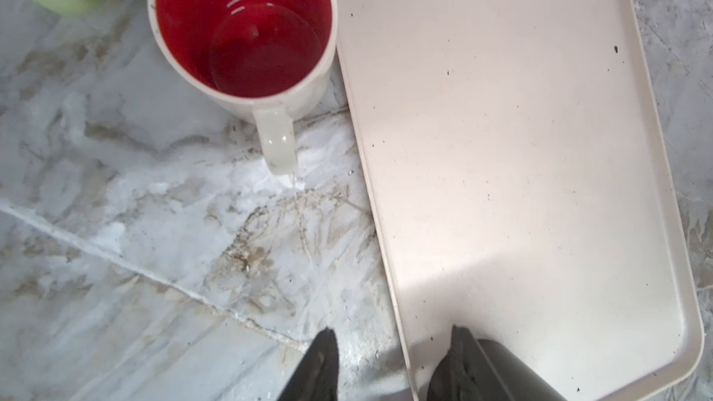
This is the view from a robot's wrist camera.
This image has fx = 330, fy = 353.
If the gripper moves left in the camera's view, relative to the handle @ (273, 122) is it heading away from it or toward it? toward it
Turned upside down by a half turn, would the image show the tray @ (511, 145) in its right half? no
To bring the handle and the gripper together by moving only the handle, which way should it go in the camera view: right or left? right
